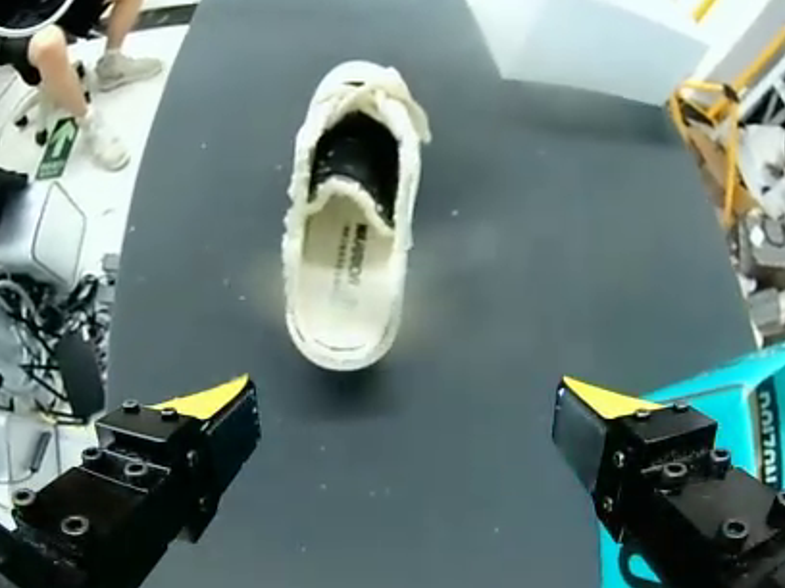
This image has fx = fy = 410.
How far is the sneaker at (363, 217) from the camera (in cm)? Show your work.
True size ≈ 7.8 cm
Edges: (288, 206), (412, 225)
Size in pixels = √((412 - 288)² + (225 - 206)²) = 125 px
Depth = focal length · true size / size in pixels = 410 · 7.8 / 125 = 25.6 cm
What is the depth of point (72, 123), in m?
1.04
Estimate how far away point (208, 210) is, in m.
0.30
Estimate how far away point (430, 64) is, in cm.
43.1
